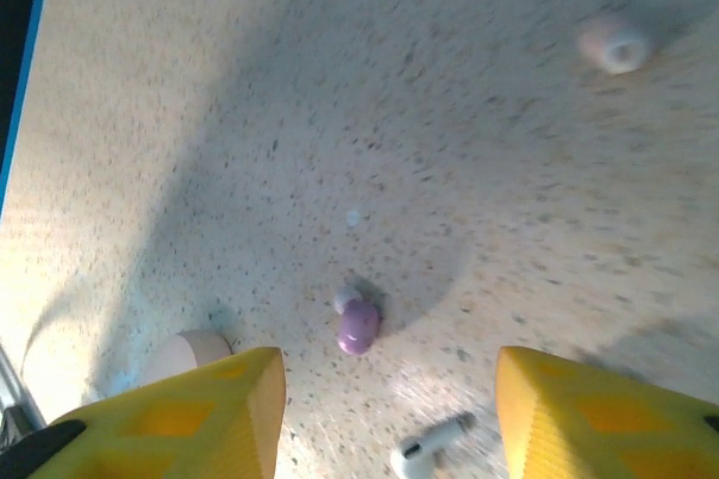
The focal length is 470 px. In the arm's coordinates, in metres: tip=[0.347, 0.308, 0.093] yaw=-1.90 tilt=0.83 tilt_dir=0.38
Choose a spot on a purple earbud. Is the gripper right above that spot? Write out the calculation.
Purple earbud: pixel (357, 327)
Going straight down, the gripper lands at: (525, 324)
Error right in the picture ≈ -0.063 m
Error up in the picture ≈ -0.004 m
Picture right, in the arm's axes = (cos(yaw), sin(yaw)) = (cos(-1.90), sin(-1.90)) = (-0.323, -0.946)
Picture up, in the arm's axes = (-sin(yaw), cos(yaw)) = (0.946, -0.323)
Move = error right × picture right + error up × picture up = -0.063 × (-0.323, -0.946) + (-0.004) × (0.946, -0.323) = (0.017, 0.061) m
Target = tip + move = (0.347, 0.308) + (0.017, 0.061) = (0.364, 0.369) m
Length of the move = √(0.017² + 0.061²) = 0.063 m
Lined up (within 0.02 m)? 0.063 ≥ 0.02, so no
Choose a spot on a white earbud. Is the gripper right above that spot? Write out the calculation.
White earbud: pixel (431, 447)
Going straight down, the gripper lands at: (525, 324)
Error right in the picture ≈ -0.036 m
Error up in the picture ≈ -0.045 m
Picture right, in the arm's axes = (cos(yaw), sin(yaw)) = (cos(-1.90), sin(-1.90)) = (-0.323, -0.946)
Picture up, in the arm's axes = (-sin(yaw), cos(yaw)) = (0.946, -0.323)
Move = error right × picture right + error up × picture up = -0.036 × (-0.323, -0.946) + (-0.045) × (0.946, -0.323) = (-0.031, 0.049) m
Target = tip + move = (0.347, 0.308) + (-0.031, 0.049) = (0.316, 0.357) m
Length of the move = √((-0.031)² + 0.049²) = 0.058 m
Lined up (within 0.02 m)? 0.058 ≥ 0.02, so no
